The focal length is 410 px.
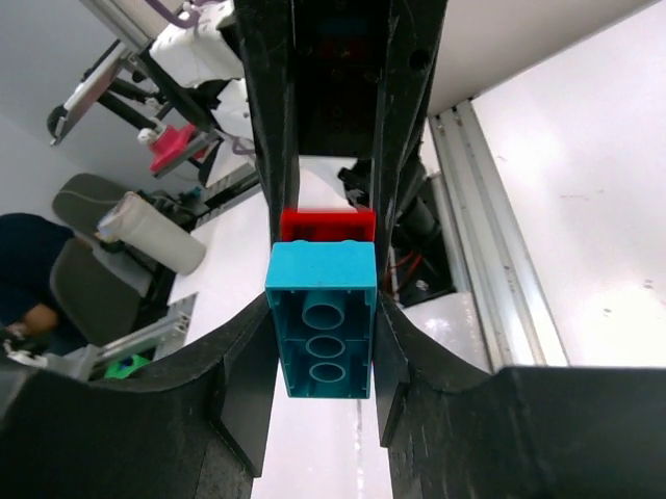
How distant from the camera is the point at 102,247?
8.386ft

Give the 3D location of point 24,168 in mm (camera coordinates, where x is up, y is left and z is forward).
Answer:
(454, 1856, 2358)

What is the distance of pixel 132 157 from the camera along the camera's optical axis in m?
2.588

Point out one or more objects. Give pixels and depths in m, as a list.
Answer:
- teal brick (318, 301): 0.120 m

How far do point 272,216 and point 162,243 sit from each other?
27.84 inches

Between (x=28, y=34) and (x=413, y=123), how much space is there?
2.610m

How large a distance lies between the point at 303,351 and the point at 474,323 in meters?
0.313

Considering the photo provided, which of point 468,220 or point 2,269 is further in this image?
point 2,269

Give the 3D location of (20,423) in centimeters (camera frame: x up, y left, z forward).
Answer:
(-1.4, 2.6, 3.2)

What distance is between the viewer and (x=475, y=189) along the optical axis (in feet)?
1.780

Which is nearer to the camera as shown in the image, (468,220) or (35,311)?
(468,220)

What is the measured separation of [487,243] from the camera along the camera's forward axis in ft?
1.580

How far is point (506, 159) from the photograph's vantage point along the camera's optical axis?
0.530 metres

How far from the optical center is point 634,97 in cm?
47.0

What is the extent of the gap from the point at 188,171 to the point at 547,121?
1.526m

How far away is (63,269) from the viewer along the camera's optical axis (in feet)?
5.114

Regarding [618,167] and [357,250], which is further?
[618,167]

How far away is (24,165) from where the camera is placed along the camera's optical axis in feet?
7.746
